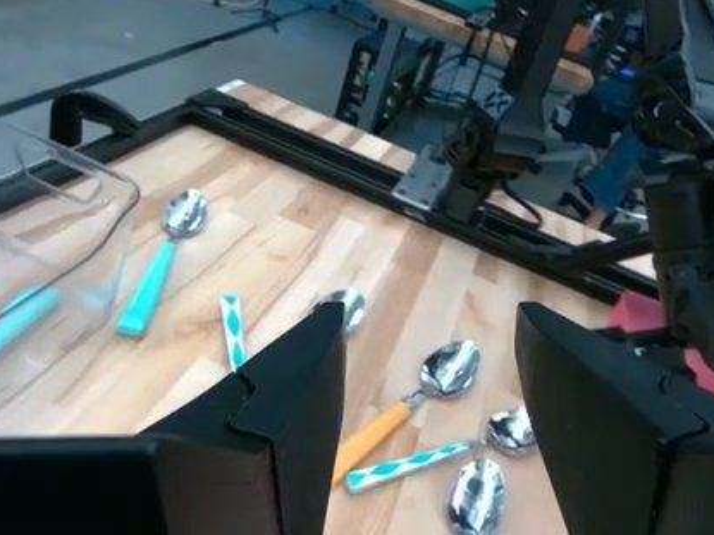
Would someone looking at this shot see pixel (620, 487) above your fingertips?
no

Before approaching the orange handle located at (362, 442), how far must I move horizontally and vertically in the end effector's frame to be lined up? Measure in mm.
left by 24 millimeters and down by 221 millimeters

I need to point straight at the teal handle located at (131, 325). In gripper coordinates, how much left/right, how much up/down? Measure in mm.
left by 196 millimeters and down by 151 millimeters

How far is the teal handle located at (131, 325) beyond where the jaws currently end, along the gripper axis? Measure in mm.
about 265 millimeters

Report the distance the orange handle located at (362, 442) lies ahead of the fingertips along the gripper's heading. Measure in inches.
about 8.8 inches

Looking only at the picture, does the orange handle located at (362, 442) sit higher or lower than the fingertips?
lower

